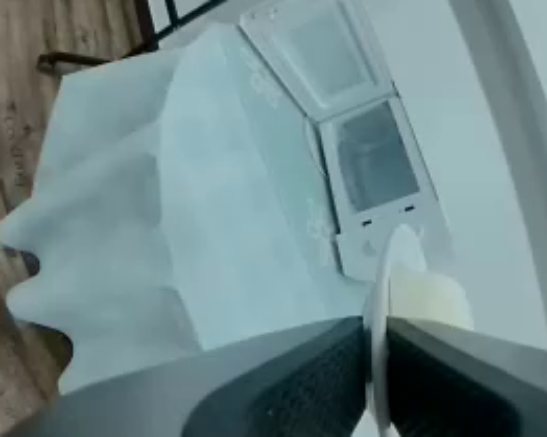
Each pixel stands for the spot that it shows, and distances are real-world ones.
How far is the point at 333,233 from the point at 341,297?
0.511 feet

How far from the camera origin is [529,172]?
3.077 feet

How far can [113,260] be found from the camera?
346mm

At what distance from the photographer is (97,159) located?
37.5cm

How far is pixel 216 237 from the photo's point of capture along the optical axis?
39.3 cm

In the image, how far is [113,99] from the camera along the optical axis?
1.328ft

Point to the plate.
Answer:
(381,333)

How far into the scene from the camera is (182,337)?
328 millimetres

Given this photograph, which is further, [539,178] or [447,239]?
[539,178]

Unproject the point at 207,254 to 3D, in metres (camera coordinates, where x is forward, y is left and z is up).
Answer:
(0.372, 0.074, -0.040)

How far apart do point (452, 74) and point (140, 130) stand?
107.7 cm

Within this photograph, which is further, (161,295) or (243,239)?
(243,239)

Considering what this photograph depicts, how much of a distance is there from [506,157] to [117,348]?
1.261m

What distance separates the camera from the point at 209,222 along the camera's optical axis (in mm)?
391

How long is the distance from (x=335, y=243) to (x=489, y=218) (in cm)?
77.6

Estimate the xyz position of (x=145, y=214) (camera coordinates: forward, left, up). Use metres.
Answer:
(0.339, 0.134, 0.002)

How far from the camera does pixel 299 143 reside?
0.735 m

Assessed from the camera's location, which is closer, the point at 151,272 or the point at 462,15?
the point at 151,272
